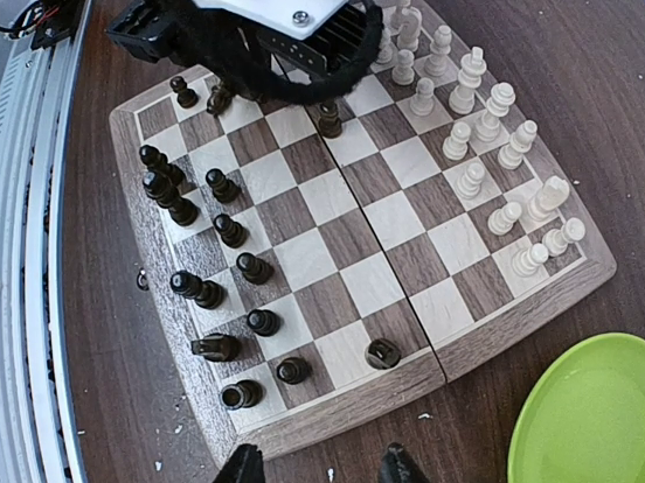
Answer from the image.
far object the surface at (439, 418) vs the surface at (194, 68):
The surface at (194, 68)
the green plate at pixel (605, 440) depth value:
7.8 inches
sensor-to-surface at (465, 49) distance:
10.9 inches
measured depth of the surface at (112, 18):
14.5 inches
the green plate at pixel (605, 440) / the surface at (439, 418) distance:
4.9 inches
the surface at (47, 470) depth beyond the surface at (141, 14):
1.8 inches
camera-to-surface at (473, 153) distance:
9.8 inches
